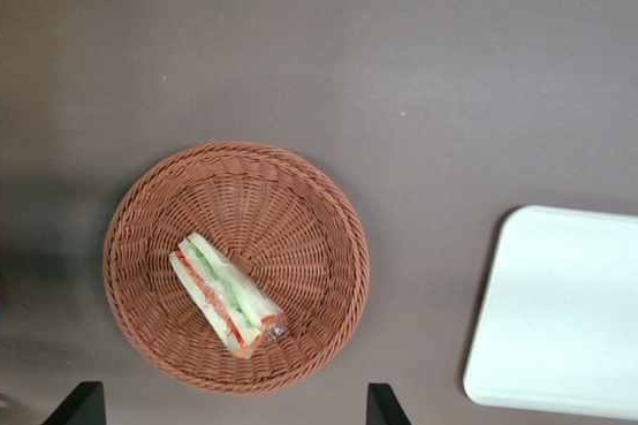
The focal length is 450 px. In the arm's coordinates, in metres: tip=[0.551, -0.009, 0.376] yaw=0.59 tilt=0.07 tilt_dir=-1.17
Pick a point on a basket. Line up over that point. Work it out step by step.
Basket: pixel (273, 213)
Where the gripper would land: (264, 218)
Gap right in the image: about 0.011 m
Gap up in the image: about 0.005 m
Image right, in the arm's axes = (cos(yaw), sin(yaw)) = (cos(0.59), sin(0.59)) = (0.831, 0.556)
Image up, in the arm's axes = (-sin(yaw), cos(yaw)) = (-0.556, 0.831)
Move = gap right * image right + gap up * image up = 0.011 * (0.831, 0.556) + 0.005 * (-0.556, 0.831) = (0.006, 0.010) m
Goal = tip + move = (0.551, -0.009) + (0.006, 0.010) = (0.557, 0.001) m
Length of the move = sqrt(0.006^2 + 0.010^2) = 0.012 m
Lined up before the move (within 0.02 m)? 0.012 < 0.02, so yes
